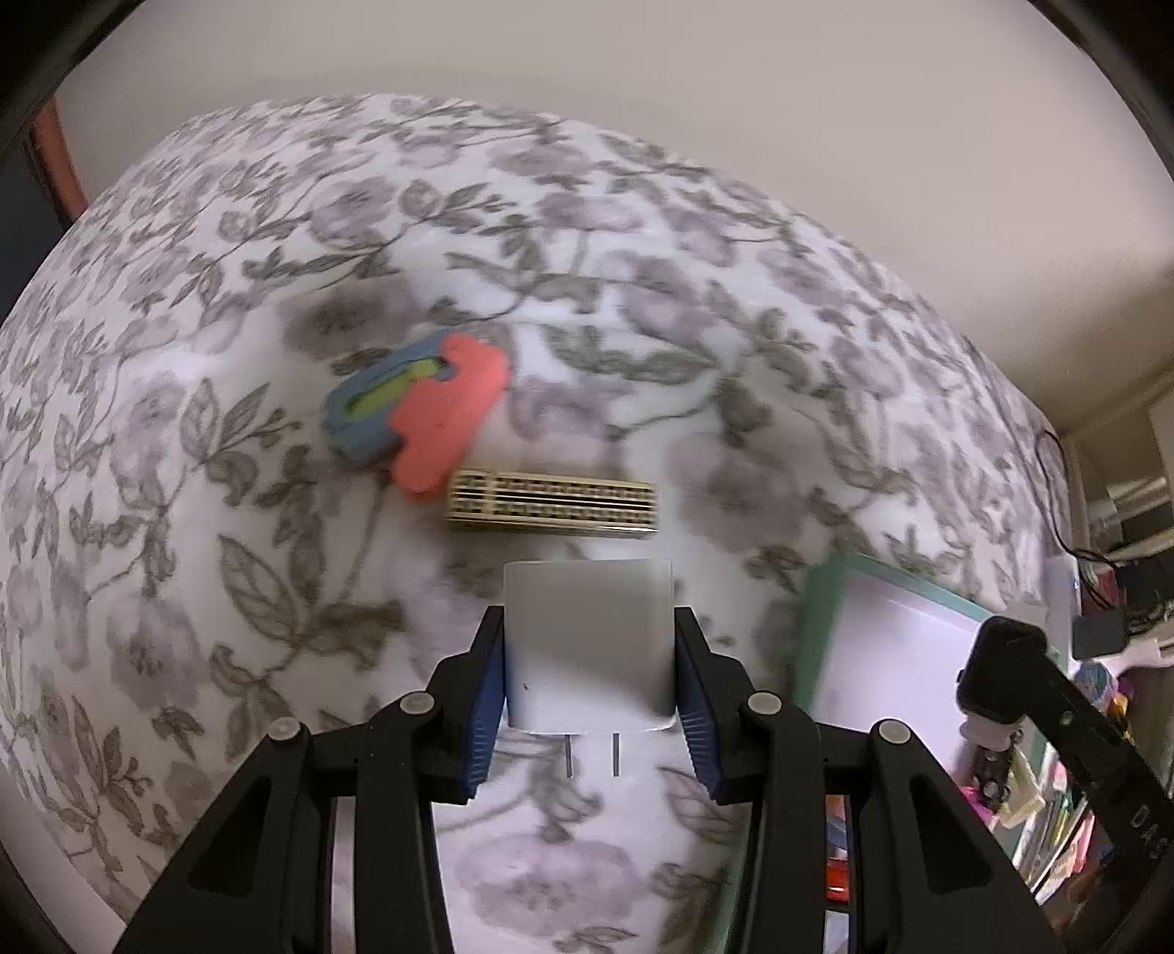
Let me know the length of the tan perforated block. 8.1 cm
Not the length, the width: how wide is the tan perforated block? 2.3 cm
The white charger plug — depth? 10.1 cm
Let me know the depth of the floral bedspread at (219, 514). 15.3 cm
